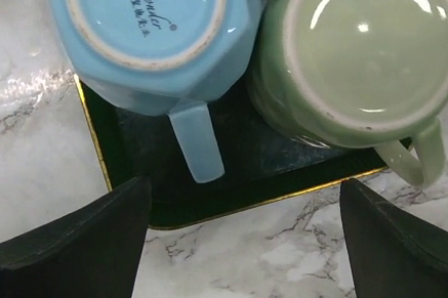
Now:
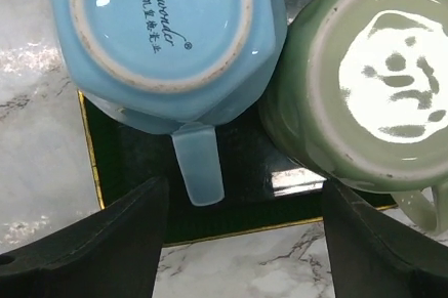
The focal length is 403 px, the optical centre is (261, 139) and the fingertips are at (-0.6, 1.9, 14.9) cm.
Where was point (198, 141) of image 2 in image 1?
[193, 117]
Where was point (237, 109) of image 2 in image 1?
[225, 83]
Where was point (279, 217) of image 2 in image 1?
[279, 190]
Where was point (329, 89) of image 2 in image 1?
[304, 56]
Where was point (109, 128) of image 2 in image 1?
[111, 123]
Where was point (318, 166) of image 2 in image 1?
[305, 129]
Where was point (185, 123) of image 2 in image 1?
[179, 99]
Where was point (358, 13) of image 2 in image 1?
out of view
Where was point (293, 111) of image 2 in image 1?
[276, 82]
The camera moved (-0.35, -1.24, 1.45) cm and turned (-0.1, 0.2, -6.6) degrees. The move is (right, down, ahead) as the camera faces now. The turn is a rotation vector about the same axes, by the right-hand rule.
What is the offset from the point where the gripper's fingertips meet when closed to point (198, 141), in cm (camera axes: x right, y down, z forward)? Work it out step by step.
In image 1: (193, 117)
Lens distortion: small
Without the rotation = (193, 117) rotated by (0.1, -0.2, 6.6) degrees = (195, 109)
Parallax in y = 109 - 141 = -32 px
Pixels from centre = 109 - 139 = -30 px
Depth = (focal length · move down - pixels from centre · move ahead) / parallax = (403 · (-1.24) - (-30) · 1.45) / (-32) = (-499.72 - (-43.5)) / (-32) = -456.22 / (-32) = 14.3 cm
Right of the camera = (x - centre x) · depth / focal length = (198 - 261) · 14.3 / 403 = -2.2 cm
Down from the camera = (y - centre y) · depth / focal length = (141 - 139) · 14.3 / 403 = 0.1 cm
From the fingertips = (right, down, depth) - fingertips = (-2.2, 0.1, 14.3) - (-0.6, 1.9, 14.9) = (-1.6, -1.8, -0.6) cm
Is that point where the fingertips would close? maybe
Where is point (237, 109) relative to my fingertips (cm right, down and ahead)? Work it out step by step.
In image 1: (225, 83)
Lens distortion: small
Without the rotation = (225, 83) rotated by (0.1, -0.2, 6.6) degrees = (230, 78)
Parallax in y = 78 - 109 = -31 px
Pixels from centre = 78 - 139 = -61 px
Depth = (focal length · move down - pixels from centre · move ahead) / parallax = (403 · (-1.24) - (-61) · 1.45) / (-31) = (-499.72 - (-88.45)) / (-31) = -411.27 / (-31) = 13.3 cm
Right of the camera = (x - centre x) · depth / focal length = (237 - 261) · 13.3 / 403 = -0.8 cm
Down from the camera = (y - centre y) · depth / focal length = (109 - 139) · 13.3 / 403 = -1.0 cm
From the fingertips = (right, down, depth) - fingertips = (-0.8, -1.0, 13.3) - (-0.6, 1.9, 14.9) = (-0.2, -2.9, -1.6) cm
Is that point where the fingertips would close? no
